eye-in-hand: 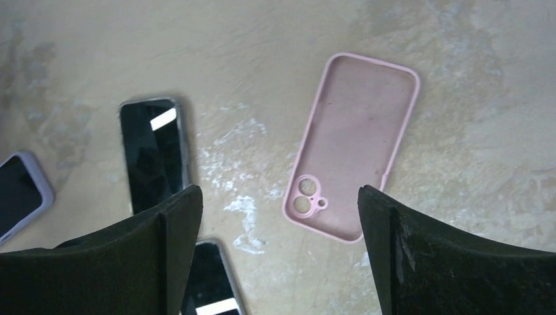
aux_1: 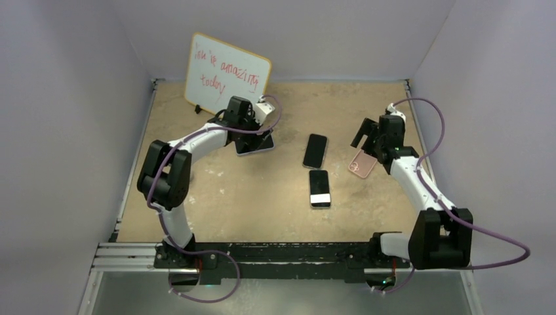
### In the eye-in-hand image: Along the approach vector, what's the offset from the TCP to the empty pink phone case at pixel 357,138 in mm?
86 mm

